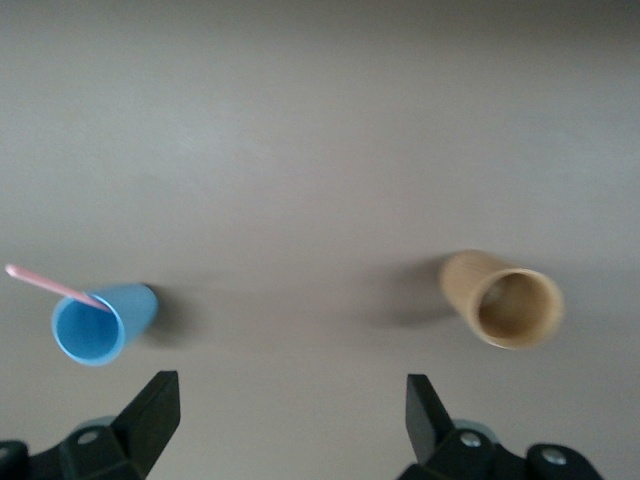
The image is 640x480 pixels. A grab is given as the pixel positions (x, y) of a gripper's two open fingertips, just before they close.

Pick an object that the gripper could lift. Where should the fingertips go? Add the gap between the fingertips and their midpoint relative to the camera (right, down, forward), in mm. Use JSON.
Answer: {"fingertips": [[475, 337], [514, 257]], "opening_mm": 90, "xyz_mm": [173, 57, 388]}

